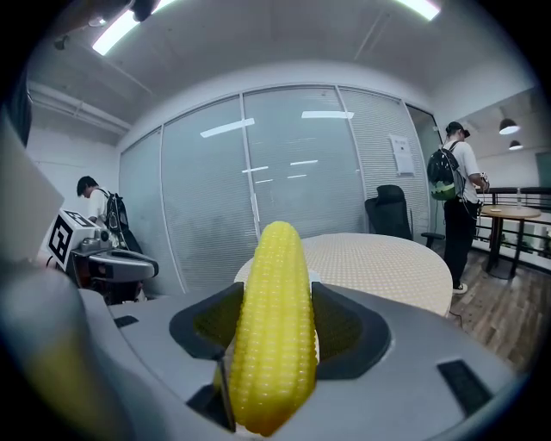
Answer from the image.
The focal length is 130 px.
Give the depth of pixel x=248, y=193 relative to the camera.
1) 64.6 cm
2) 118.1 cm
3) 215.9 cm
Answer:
2
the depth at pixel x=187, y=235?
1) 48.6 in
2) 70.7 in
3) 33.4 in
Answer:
1
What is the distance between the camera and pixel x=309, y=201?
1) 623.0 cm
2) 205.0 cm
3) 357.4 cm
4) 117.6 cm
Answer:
4
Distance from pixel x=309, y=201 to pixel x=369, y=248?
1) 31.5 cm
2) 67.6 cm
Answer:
2
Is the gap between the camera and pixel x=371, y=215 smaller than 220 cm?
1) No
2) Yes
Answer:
2
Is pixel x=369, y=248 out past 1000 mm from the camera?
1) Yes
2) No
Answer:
2
